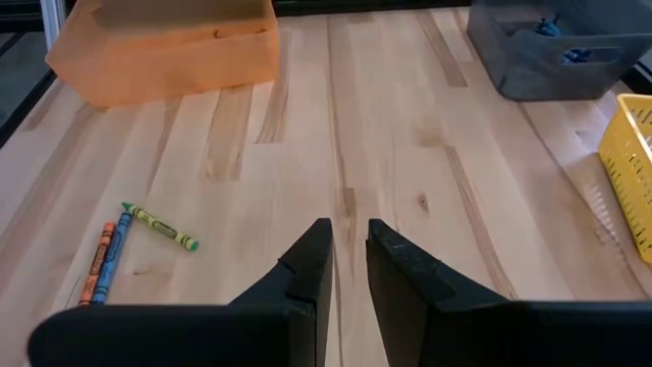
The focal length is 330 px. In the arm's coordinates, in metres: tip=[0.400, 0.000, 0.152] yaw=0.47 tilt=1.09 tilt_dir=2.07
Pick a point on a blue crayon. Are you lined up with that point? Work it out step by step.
Blue crayon: at (109, 268)
Going straight down, the gripper lands at: (353, 359)
Gap right in the image ≈ -0.192 m
Gap up in the image ≈ 0.065 m
Image right, in the arm's axes = (cos(yaw), sin(yaw)) = (cos(0.47), sin(0.47)) = (0.892, 0.453)
Image up, in the arm's axes = (-sin(yaw), cos(yaw)) = (-0.453, 0.892)
Move = gap right · image right + gap up · image up = -0.192 · (0.892, 0.453) + 0.065 · (-0.453, 0.892) = (-0.201, -0.029) m
Target = tip + move = (0.400, 0.000) + (-0.201, -0.029) = (0.199, -0.029) m
Distance to move = √((-0.201)² + (-0.029)²) = 0.203 m
Lined up (within 0.02 m)? 0.203 ≥ 0.02, so no
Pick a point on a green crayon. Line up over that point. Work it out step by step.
Green crayon: at (186, 241)
Going straight down, the gripper lands at: (353, 359)
Gap right in the image ≈ -0.135 m
Gap up in the image ≈ 0.090 m
Image right, in the arm's axes = (cos(yaw), sin(yaw)) = (cos(0.47), sin(0.47)) = (0.892, 0.453)
Image up, in the arm's axes = (-sin(yaw), cos(yaw)) = (-0.453, 0.892)
Move = gap right · image right + gap up · image up = -0.135 · (0.892, 0.453) + 0.090 · (-0.453, 0.892) = (-0.161, 0.019) m
Target = tip + move = (0.400, 0.000) + (-0.161, 0.019) = (0.239, 0.019) m
Distance to move = √((-0.161)² + 0.019²) = 0.162 m
Lined up already (within 0.02 m)? 0.162 ≥ 0.02, so no
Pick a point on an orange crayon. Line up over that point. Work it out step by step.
Orange crayon: at (109, 227)
Going straight down, the gripper lands at: (353, 359)
Gap right in the image ≈ -0.208 m
Gap up in the image ≈ 0.103 m
Image right, in the arm's axes = (cos(yaw), sin(yaw)) = (cos(0.47), sin(0.47)) = (0.892, 0.453)
Image up, in the arm's axes = (-sin(yaw), cos(yaw)) = (-0.453, 0.892)
Move = gap right · image right + gap up · image up = -0.208 · (0.892, 0.453) + 0.103 · (-0.453, 0.892) = (-0.232, -0.002) m
Target = tip + move = (0.400, 0.000) + (-0.232, -0.002) = (0.168, -0.002) m
Distance to move = √((-0.232)² + (-0.002)²) = 0.232 m
Lined up already (within 0.02 m)? 0.232 ≥ 0.02, so no
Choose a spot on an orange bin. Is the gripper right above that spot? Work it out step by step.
Orange bin: at (177, 57)
Going straight down, the gripper lands at: (353, 359)
Gap right in the image ≈ -0.178 m
Gap up in the image ≈ 0.289 m
Image right, in the arm's axes = (cos(yaw), sin(yaw)) = (cos(0.47), sin(0.47)) = (0.892, 0.453)
Image up, in the arm's axes = (-sin(yaw), cos(yaw)) = (-0.453, 0.892)
Move = gap right · image right + gap up · image up = -0.178 · (0.892, 0.453) + 0.289 · (-0.453, 0.892) = (-0.290, 0.177) m
Target = tip + move = (0.400, 0.000) + (-0.290, 0.177) = (0.110, 0.177) m
Distance to move = √((-0.290)² + 0.177²) = 0.340 m
Lined up (within 0.02 m)? 0.340 ≥ 0.02, so no
